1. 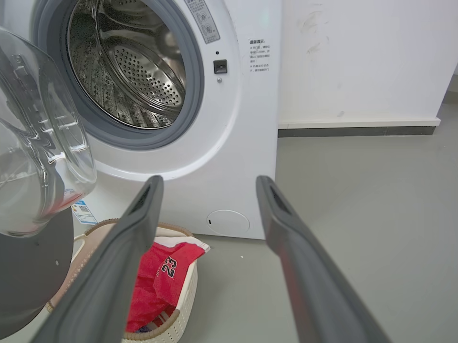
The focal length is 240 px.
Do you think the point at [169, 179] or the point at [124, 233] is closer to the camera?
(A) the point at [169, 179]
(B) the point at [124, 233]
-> B
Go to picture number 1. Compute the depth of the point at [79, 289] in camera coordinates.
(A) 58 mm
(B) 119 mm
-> A
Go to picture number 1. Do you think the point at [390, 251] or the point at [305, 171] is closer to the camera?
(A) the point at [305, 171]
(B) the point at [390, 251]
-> B
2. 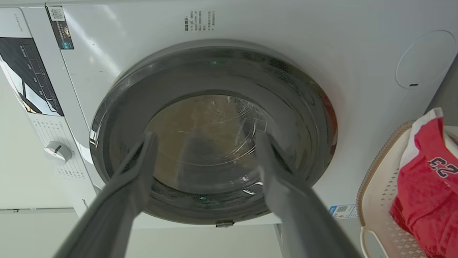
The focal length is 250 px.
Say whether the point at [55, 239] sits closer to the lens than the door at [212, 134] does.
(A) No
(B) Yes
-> A
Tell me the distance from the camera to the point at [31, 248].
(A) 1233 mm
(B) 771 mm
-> A
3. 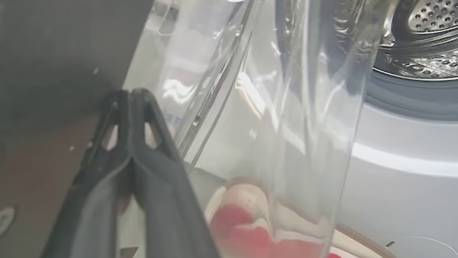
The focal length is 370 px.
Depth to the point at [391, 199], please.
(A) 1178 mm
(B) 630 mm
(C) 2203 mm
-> B
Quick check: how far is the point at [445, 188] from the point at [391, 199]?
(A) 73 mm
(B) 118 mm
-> A
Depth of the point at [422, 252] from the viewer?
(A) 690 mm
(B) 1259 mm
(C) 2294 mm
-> A
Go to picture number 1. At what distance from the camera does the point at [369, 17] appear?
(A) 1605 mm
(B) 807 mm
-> B
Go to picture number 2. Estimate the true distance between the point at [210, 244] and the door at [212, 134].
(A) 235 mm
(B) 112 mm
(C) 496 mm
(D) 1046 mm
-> D
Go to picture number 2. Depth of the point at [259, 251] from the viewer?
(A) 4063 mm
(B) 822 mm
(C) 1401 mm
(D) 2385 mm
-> C
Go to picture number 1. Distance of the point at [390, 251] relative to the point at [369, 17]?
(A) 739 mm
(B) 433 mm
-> A
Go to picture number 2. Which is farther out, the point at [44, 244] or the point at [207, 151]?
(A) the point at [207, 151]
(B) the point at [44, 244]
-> B
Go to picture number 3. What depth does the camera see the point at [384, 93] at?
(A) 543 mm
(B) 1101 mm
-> A
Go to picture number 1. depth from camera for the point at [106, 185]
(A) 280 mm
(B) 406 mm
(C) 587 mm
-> C
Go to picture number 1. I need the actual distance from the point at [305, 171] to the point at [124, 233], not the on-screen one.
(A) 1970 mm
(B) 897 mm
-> B
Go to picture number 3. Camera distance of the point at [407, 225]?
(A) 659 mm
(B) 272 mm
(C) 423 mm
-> A
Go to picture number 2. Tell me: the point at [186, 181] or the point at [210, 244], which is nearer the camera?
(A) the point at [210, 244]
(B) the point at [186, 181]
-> B
